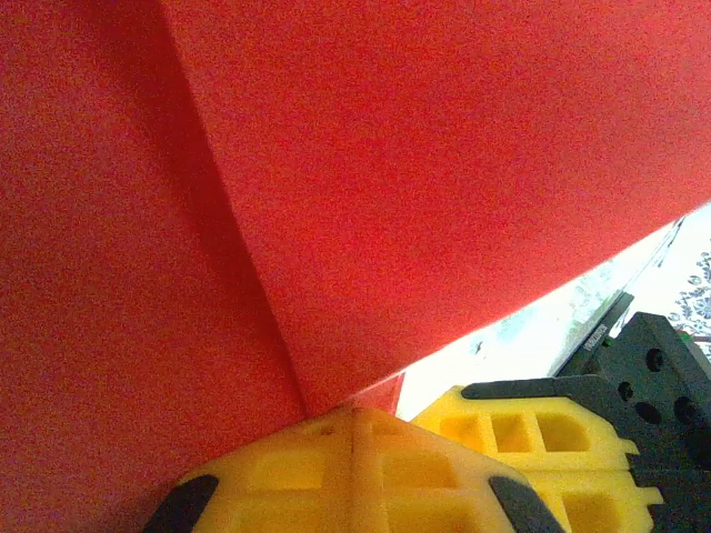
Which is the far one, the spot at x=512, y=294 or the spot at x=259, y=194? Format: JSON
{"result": "spot at x=512, y=294"}
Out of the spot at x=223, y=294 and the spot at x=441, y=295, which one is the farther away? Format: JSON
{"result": "spot at x=441, y=295"}
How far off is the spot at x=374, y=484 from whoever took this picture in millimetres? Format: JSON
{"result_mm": 62}
